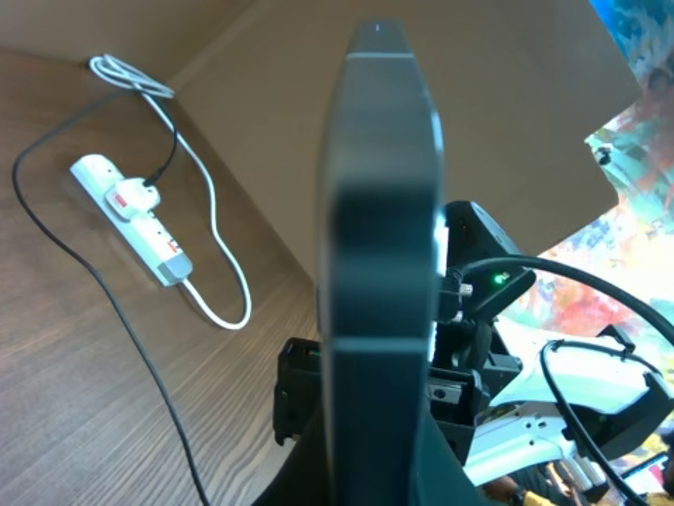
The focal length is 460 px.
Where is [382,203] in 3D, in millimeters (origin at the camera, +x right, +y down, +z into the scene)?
(5, -5, 45)

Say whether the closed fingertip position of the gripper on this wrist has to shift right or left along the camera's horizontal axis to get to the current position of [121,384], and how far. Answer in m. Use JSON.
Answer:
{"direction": "left", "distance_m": 0.234}

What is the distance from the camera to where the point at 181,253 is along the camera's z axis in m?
0.68

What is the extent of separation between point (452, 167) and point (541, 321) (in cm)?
180.6

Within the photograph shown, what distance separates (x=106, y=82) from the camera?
2.698 feet

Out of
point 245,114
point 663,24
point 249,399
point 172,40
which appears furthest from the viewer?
point 663,24

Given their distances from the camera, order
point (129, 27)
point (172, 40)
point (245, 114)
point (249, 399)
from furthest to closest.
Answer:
1. point (245, 114)
2. point (172, 40)
3. point (129, 27)
4. point (249, 399)

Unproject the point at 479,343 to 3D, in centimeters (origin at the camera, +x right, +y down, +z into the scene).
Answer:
(9.6, 6.1, 29.8)

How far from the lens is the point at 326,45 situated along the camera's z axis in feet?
3.09

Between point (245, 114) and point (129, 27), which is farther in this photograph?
point (245, 114)

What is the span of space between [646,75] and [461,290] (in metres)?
2.52

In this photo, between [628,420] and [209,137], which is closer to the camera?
[628,420]

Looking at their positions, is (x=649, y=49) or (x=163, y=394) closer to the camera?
(x=163, y=394)

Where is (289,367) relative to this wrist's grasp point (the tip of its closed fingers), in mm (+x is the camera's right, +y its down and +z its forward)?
(-29, 22, 130)

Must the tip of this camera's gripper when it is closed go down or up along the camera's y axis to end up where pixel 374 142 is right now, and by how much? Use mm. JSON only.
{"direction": "up", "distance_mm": 46}

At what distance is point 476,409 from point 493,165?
793 mm

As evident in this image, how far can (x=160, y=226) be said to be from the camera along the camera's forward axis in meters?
0.67

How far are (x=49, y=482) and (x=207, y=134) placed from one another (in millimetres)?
795

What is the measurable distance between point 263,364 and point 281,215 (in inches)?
16.20

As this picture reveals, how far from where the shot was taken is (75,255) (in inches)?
21.56

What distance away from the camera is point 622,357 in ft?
1.33

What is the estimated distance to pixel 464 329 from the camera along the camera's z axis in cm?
29.4

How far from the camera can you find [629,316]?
7.530 feet

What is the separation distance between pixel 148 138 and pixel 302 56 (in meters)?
0.36

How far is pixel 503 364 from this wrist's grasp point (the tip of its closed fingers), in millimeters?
256

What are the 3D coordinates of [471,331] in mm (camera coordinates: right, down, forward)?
(89, 51, 293)

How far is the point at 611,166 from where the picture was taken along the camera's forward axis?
7.334 feet
